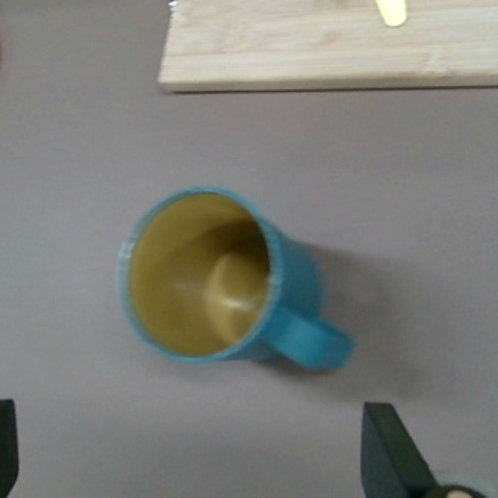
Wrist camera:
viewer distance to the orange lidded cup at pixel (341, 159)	Can't see any orange lidded cup.
